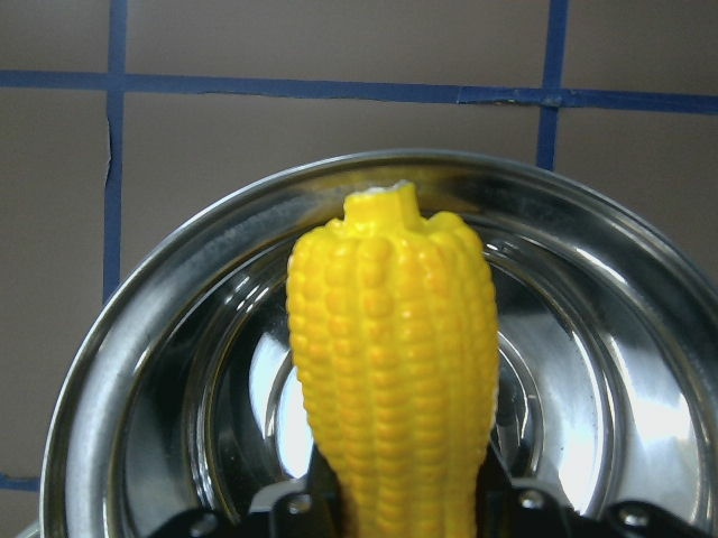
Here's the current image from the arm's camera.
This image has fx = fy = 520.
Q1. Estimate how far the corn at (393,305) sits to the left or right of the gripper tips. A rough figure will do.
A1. 4 millimetres to the left

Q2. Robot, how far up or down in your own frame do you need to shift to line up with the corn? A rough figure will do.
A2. 53 millimetres up

